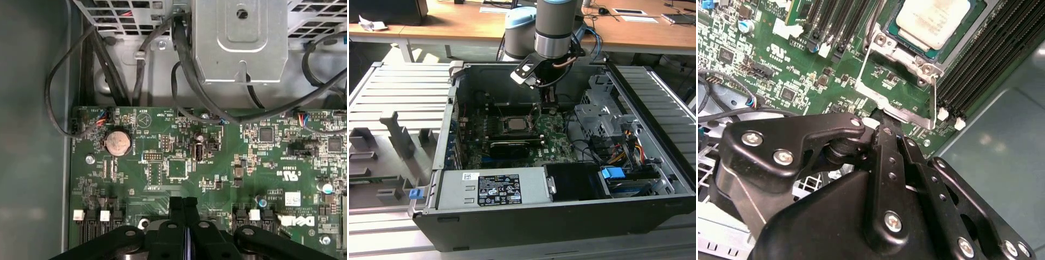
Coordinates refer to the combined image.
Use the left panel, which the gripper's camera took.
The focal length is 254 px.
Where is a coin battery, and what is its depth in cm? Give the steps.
Location: (118, 141)
Edge pixels: (107, 134), (128, 151)
Span in the image = sqrt((128 - 107)^2 + (151 - 134)^2) = 27 px
Actual span ≈ 2.2 cm
Distance = focal length * actual span / span in the image = 254 * 2.2 / 27 = 20.7 cm
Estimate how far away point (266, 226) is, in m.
0.194
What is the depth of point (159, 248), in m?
0.090
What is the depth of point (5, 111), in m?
0.130
